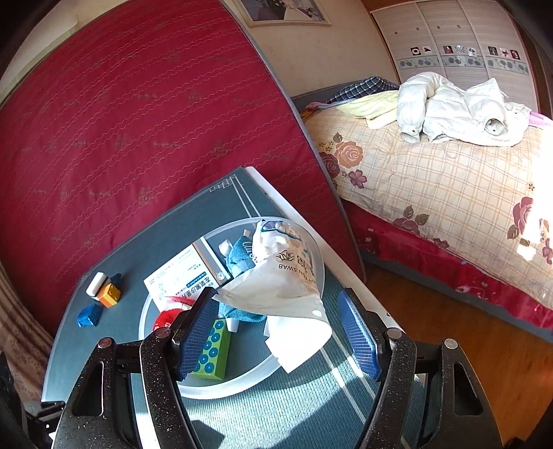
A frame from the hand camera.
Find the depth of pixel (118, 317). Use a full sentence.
The camera is separated from pixel (118, 317) by 28.7 centimetres.
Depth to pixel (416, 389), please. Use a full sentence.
Looking through the camera, pixel (416, 389) is about 9.3 centimetres away.
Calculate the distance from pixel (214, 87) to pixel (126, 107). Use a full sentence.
The vector from pixel (214, 87) to pixel (126, 107) has a length of 33.7 centimetres.
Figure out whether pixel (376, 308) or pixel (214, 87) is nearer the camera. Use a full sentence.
In the depth comparison of pixel (214, 87) and pixel (376, 308), the closer one is pixel (376, 308).
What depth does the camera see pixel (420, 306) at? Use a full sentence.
Relative to the camera, pixel (420, 306) sits at a depth of 70.4 centimetres.
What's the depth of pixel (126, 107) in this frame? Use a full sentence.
The camera's distance to pixel (126, 107) comes out to 52.3 centimetres.
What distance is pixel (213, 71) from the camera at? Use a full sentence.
The depth at pixel (213, 71) is 59.0 centimetres.
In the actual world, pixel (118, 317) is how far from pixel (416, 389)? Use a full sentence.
The distance from pixel (118, 317) to pixel (416, 389) is 43.0 centimetres.
